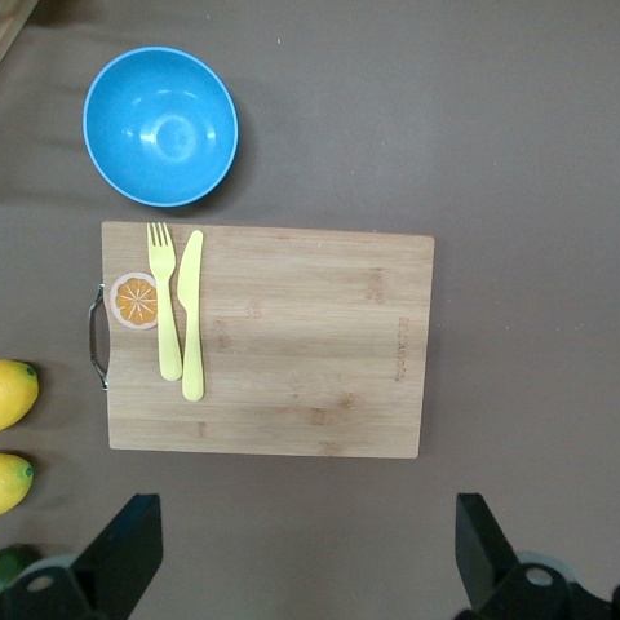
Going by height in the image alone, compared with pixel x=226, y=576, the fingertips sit higher.
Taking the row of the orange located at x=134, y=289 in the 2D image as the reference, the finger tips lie below it.
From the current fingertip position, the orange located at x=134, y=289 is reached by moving 194mm left, 58mm up and 335mm forward.
